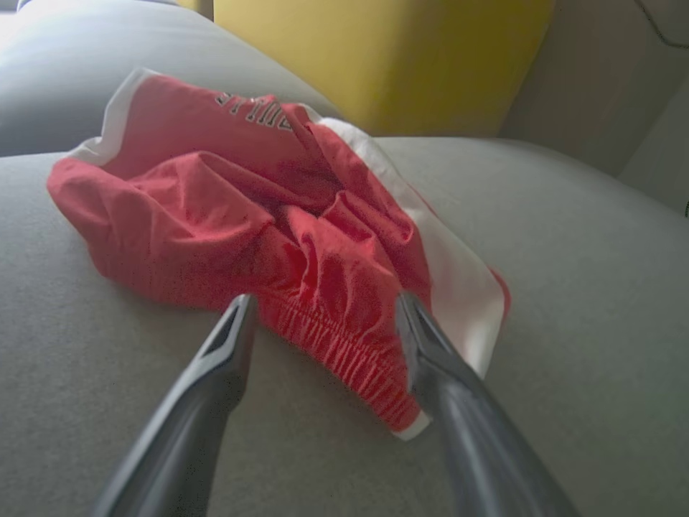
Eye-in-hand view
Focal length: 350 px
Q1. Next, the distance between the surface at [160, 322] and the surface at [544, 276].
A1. 26.3 cm

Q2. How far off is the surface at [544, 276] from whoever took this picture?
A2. 27.1 cm

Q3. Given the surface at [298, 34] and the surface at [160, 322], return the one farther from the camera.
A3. the surface at [298, 34]

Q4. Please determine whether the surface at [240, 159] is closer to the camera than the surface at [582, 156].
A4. yes

